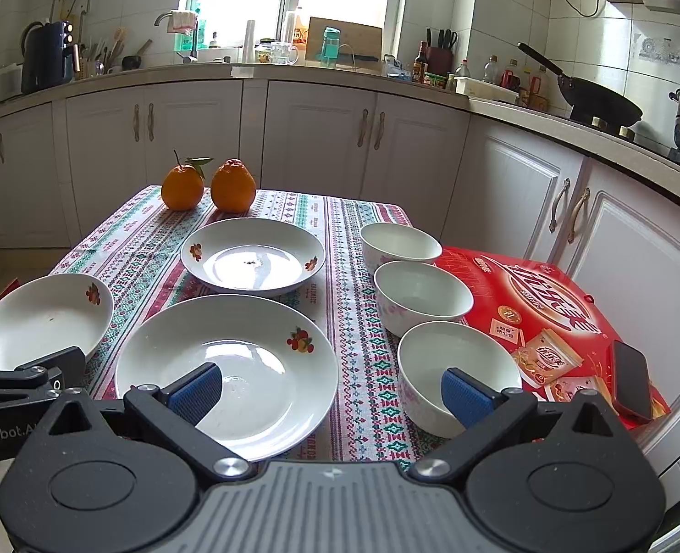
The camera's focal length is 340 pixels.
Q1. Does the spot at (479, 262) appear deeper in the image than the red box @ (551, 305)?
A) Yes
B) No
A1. A

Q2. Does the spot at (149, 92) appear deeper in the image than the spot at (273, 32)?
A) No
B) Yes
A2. A

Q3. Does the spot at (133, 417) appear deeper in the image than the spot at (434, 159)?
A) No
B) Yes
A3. A

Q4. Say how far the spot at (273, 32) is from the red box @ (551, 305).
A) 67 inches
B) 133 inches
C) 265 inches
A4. A

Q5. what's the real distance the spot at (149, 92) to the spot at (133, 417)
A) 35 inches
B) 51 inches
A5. B

